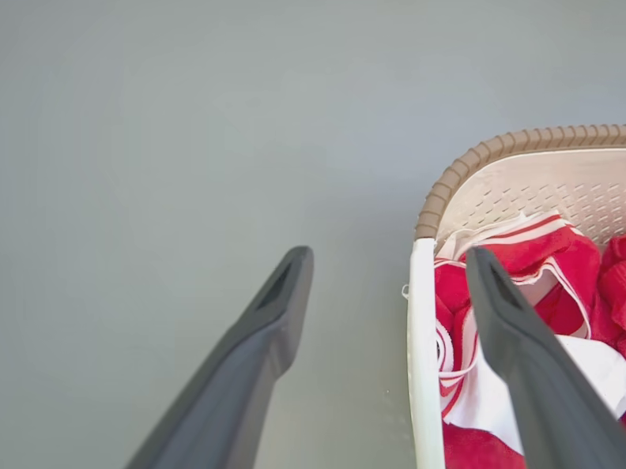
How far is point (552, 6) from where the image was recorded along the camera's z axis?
33.8cm

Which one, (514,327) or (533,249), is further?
(533,249)

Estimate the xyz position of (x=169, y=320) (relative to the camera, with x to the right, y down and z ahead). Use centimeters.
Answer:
(-11.6, 7.0, 33.5)

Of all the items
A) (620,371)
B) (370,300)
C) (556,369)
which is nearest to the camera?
(556,369)

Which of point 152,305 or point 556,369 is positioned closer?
point 556,369

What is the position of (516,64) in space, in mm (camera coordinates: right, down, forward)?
(186, -158, 328)

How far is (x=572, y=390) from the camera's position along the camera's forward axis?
5.5cm

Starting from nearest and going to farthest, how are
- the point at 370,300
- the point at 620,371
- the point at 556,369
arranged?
1. the point at 556,369
2. the point at 620,371
3. the point at 370,300

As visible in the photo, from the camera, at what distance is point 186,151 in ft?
1.190

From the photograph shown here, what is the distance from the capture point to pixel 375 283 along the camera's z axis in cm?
30.5

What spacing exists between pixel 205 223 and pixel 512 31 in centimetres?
33.4

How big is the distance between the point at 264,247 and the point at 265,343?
0.855ft

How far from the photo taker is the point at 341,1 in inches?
14.78

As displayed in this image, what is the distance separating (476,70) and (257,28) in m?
0.212

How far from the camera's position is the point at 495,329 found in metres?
0.074

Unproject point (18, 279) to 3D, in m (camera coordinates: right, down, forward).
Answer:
(-0.238, 0.037, 0.343)

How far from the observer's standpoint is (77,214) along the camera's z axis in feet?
1.165

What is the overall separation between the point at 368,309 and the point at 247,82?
23.8 cm

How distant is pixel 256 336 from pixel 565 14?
1.410 feet

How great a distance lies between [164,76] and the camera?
37.6cm

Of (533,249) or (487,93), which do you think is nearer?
(533,249)

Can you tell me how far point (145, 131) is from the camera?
369mm

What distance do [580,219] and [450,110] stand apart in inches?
6.00
